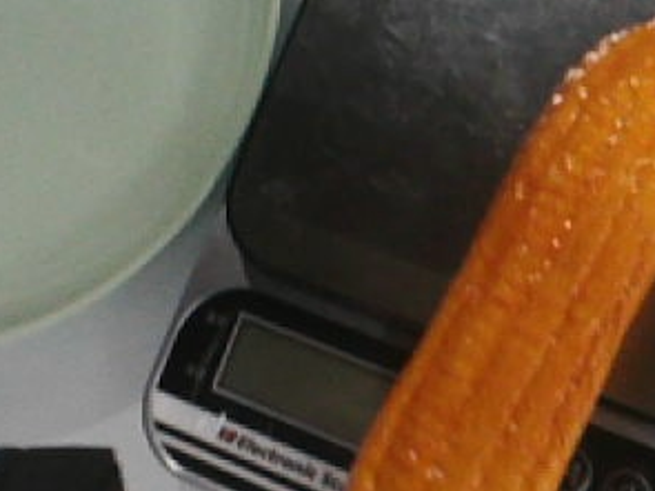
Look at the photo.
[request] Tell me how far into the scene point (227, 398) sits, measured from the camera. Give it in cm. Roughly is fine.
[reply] 29
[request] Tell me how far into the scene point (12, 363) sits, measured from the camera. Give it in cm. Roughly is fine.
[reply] 32
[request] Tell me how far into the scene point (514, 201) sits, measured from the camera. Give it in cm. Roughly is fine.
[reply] 23
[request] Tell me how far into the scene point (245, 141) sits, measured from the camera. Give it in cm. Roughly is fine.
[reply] 28
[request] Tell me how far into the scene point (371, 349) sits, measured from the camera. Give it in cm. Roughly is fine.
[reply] 28
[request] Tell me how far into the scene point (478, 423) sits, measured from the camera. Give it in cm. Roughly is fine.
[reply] 22
